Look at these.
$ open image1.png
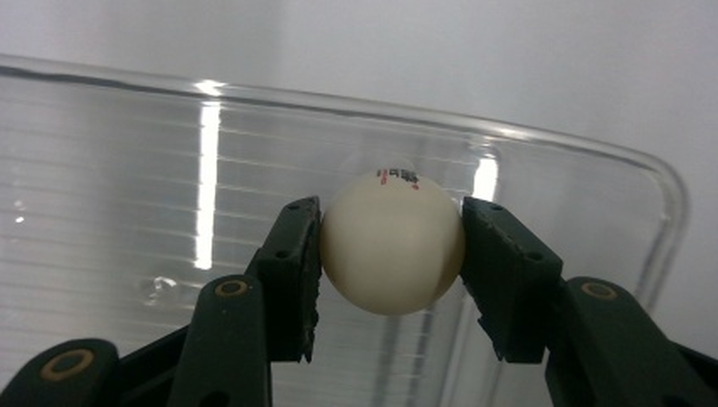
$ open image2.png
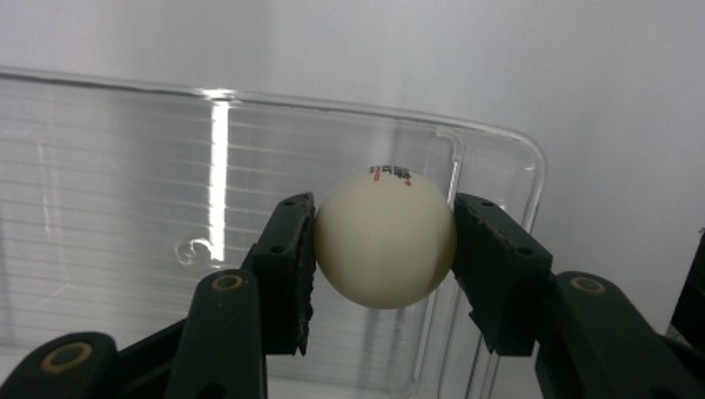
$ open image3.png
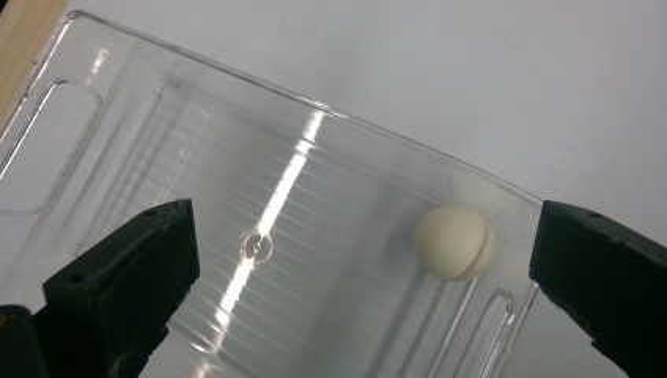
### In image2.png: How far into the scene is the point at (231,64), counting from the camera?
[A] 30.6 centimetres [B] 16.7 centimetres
B

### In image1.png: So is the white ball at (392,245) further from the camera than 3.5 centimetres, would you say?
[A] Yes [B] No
A

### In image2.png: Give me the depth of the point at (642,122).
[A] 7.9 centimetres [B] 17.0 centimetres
B

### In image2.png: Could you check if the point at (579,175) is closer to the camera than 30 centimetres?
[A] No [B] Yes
B

